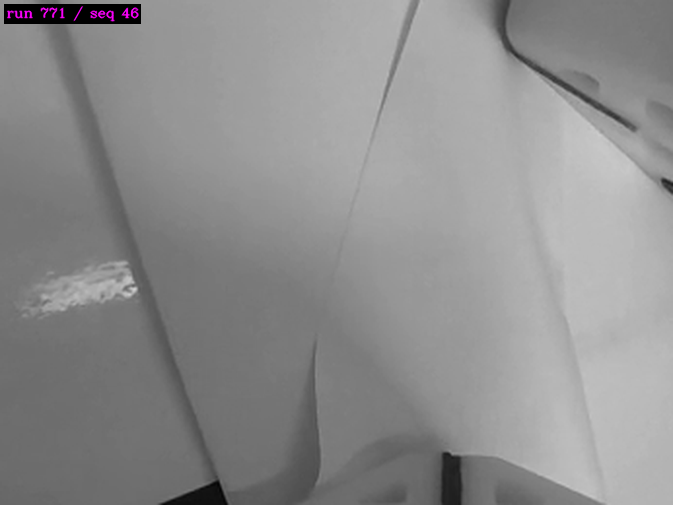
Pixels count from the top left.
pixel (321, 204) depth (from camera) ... 3.6 inches
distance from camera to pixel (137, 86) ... 3.2 inches
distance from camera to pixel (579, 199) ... 4.4 inches
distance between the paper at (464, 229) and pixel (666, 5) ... 1.5 inches
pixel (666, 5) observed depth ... 3.1 inches
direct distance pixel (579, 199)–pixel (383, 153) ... 1.4 inches
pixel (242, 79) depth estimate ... 3.4 inches
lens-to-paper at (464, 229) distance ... 4.0 inches
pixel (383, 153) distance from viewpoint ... 3.8 inches
